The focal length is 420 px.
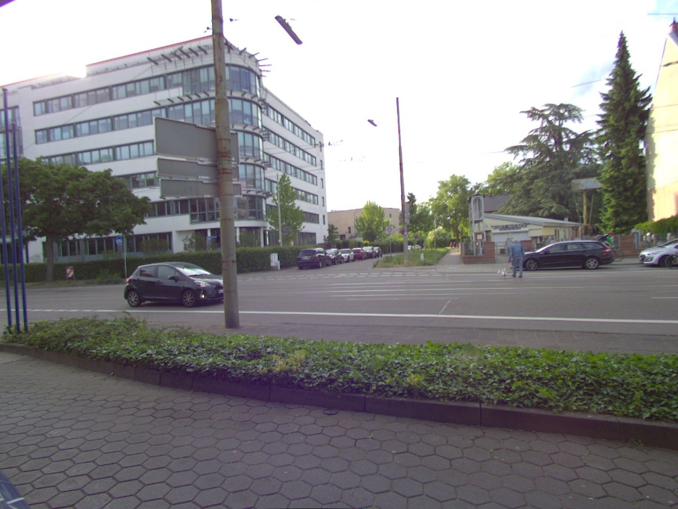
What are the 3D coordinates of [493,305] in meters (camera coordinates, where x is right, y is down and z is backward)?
(4.06, 1.31, -11.45)

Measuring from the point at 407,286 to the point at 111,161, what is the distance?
128ft

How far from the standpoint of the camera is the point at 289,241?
45.1 metres

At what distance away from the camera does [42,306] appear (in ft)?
57.0

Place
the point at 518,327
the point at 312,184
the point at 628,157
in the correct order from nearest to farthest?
the point at 518,327 → the point at 628,157 → the point at 312,184

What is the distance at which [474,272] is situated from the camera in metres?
24.7

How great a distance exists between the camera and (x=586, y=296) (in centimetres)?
1201

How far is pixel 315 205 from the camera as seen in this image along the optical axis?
68.7 metres

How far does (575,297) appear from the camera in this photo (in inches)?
474

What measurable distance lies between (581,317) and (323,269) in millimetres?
25047

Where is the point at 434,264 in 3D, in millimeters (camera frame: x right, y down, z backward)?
(6968, 723, -31413)

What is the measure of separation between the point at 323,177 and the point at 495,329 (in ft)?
222

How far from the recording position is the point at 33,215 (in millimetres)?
29361

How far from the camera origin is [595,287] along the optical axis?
1403 cm

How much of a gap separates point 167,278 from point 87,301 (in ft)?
22.0

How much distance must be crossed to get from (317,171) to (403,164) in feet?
139

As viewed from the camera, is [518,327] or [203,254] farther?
[203,254]

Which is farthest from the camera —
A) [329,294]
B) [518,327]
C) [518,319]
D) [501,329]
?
[329,294]

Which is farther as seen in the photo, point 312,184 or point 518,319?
point 312,184

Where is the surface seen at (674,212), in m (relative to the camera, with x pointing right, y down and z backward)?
(25.72, -3.15, -34.00)

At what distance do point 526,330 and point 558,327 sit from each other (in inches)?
44.5

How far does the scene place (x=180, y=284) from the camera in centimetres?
1434

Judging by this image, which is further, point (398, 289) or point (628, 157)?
point (628, 157)
